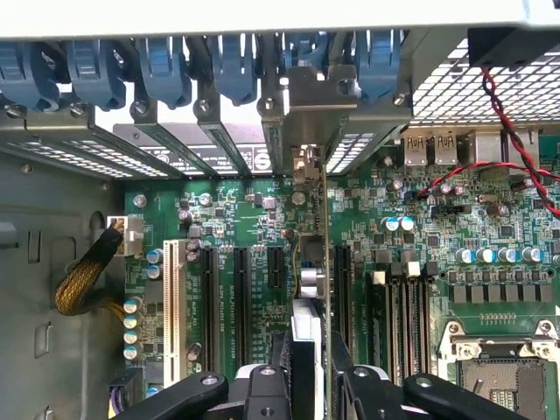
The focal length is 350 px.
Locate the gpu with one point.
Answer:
(327, 262)

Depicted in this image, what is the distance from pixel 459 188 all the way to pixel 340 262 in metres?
0.083

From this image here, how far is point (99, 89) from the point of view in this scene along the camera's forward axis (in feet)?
0.321

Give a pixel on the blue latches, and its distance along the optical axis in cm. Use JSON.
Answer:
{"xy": [233, 66], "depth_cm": 9.4}

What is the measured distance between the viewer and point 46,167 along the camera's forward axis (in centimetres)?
15.9

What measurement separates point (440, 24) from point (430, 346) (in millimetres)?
195

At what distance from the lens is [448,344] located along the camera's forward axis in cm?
20.8

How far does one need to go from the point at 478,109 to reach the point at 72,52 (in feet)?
0.542

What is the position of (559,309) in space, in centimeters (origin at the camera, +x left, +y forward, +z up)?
(-17.2, 21.0, -5.9)

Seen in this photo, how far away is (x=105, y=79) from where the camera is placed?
0.316 ft

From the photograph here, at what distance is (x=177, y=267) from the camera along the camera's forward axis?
20.3cm

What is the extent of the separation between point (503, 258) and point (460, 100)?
11.4 centimetres

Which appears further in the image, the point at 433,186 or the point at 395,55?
the point at 433,186

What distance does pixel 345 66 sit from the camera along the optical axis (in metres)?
0.099

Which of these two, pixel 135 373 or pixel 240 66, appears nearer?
pixel 240 66

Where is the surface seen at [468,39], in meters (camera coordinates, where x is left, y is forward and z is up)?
(-0.050, 0.090, 0.046)

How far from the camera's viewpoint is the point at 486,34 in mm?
82

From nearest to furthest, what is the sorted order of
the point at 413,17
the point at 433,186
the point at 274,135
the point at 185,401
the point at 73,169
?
the point at 413,17, the point at 185,401, the point at 274,135, the point at 73,169, the point at 433,186

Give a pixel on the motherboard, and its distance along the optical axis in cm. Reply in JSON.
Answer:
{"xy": [420, 254], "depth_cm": 21.4}

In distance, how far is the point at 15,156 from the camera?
0.139 metres
